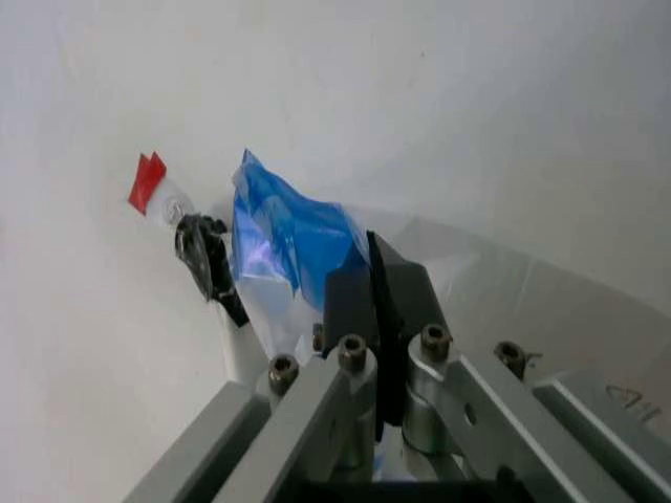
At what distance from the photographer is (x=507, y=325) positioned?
0.32 meters

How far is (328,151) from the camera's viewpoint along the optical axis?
0.33 metres

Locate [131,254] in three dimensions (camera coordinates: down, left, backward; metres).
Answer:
(-0.001, 0.244, -0.411)

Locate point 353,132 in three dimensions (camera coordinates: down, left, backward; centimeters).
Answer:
(-8.7, -2.1, -32.2)

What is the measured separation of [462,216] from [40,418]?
0.63m

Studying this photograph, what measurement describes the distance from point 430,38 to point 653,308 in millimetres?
262

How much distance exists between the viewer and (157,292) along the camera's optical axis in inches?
16.27

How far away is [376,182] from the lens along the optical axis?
32.6 cm

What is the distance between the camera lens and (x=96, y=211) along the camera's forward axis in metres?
0.41

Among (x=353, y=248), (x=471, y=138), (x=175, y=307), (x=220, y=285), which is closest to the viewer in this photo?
(x=353, y=248)

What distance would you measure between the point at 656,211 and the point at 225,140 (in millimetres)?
392

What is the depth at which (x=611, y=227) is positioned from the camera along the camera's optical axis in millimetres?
288

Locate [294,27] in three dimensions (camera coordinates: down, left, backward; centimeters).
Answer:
(-15.9, 3.5, -31.6)

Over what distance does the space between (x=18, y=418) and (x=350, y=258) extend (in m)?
0.65

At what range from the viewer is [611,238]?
28.9 centimetres

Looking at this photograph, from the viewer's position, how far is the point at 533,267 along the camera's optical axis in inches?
12.15

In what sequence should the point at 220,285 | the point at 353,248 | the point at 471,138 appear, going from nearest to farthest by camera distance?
the point at 353,248, the point at 471,138, the point at 220,285

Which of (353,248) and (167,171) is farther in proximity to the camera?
(167,171)

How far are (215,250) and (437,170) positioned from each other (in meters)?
0.23

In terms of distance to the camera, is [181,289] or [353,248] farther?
[181,289]

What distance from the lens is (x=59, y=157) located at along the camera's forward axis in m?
0.41

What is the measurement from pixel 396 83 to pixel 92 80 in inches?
13.18
